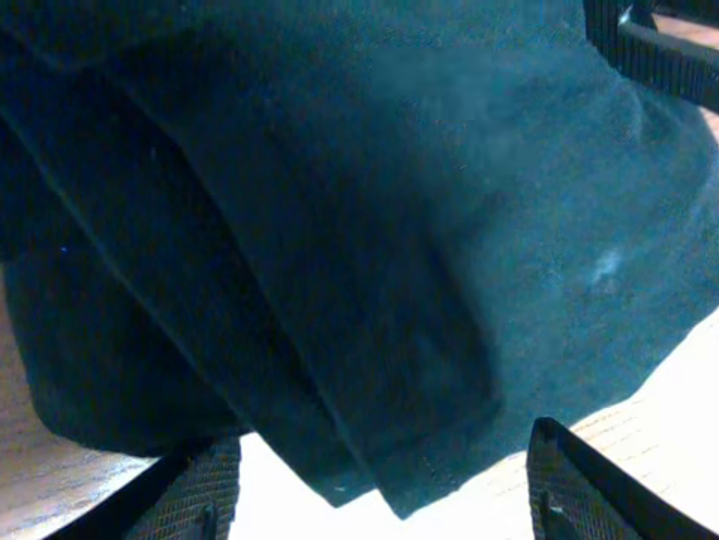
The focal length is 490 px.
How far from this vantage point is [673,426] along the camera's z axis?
0.564 ft

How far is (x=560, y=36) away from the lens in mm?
116

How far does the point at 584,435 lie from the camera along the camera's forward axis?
6.13 inches

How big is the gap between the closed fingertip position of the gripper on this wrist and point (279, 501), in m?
0.04

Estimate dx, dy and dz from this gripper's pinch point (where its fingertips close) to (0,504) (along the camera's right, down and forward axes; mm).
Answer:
(-73, 12, 3)

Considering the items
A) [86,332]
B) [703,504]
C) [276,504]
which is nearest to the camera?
[86,332]

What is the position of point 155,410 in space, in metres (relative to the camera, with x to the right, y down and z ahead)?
(-0.038, 0.026, 0.091)

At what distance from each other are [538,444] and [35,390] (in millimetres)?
95

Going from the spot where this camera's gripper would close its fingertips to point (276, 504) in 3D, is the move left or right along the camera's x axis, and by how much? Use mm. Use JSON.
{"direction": "left", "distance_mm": 23}

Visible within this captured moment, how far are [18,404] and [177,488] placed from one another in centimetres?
4.9

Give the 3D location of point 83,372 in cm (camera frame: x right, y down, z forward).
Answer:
(-5.0, 1.9, 9.0)

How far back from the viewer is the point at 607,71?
119mm

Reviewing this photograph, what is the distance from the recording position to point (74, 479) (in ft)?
0.34

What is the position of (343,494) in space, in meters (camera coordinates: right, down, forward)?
(-0.003, 0.047, 0.102)

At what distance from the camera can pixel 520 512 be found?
5.82 inches

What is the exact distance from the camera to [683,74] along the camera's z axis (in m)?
0.10

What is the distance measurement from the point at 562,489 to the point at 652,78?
92 millimetres

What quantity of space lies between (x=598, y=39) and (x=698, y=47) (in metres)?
0.02

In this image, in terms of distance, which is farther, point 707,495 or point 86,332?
point 707,495

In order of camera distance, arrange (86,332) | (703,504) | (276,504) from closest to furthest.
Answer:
1. (86,332)
2. (276,504)
3. (703,504)

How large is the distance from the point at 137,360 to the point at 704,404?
196 millimetres

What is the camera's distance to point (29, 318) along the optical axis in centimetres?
8.9

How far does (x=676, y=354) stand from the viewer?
0.17 metres

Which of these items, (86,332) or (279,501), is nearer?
(86,332)

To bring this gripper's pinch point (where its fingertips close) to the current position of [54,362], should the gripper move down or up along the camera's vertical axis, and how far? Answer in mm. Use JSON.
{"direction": "up", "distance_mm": 17}
